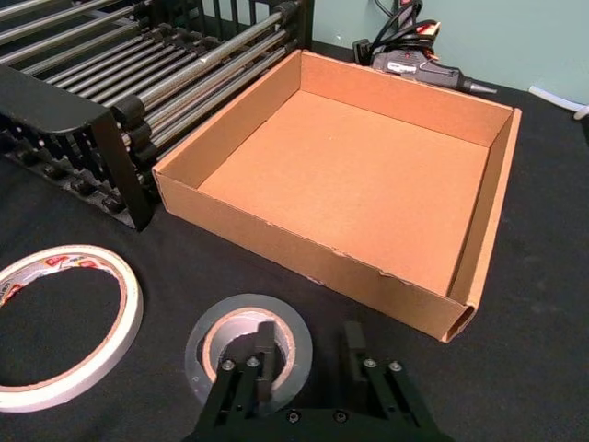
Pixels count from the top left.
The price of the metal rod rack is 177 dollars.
Prompt: How far is point (58, 31) from me, looking through this camera? Tell me briefly.
Response: Depth: 36.3cm.

Prompt: Checking: how far is the silver tape at (207, 345) from the brown box at (235, 216)? Tell me briefly.
Response: Looks like 7.4cm.

Prompt: Of the silver tape at (207, 345) and the brown box at (235, 216), which one is farther from the camera? Tell me briefly.
Response: The brown box is farther.

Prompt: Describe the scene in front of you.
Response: An open cardboard box sits on a black surface, with a black rack of metal rods to its left and a tool with a bundled cable behind it. Two rolls of tape lie nearer to me, one white and one grey, and a pale wall is in the background.

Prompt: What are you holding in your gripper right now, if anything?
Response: I'm not holding anything; my gripper's fingers are open and empty.

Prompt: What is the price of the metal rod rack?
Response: 177 dollars

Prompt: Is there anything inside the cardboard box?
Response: No, the cardboard box is empty.

